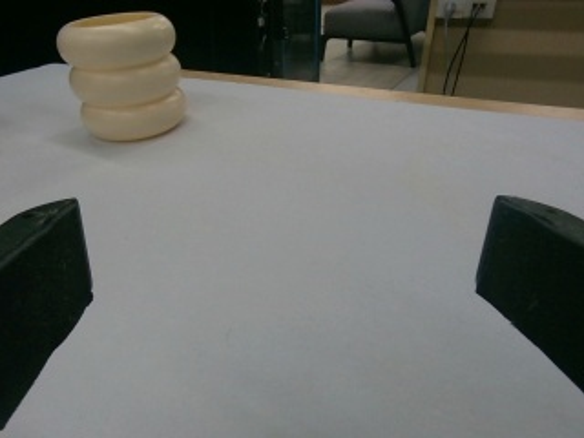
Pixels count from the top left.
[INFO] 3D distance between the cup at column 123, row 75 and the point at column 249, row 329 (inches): 10.2
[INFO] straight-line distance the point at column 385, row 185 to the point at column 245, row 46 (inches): 57.4
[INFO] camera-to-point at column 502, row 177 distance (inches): 11.1
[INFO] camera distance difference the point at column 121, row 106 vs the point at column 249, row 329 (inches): 6.4
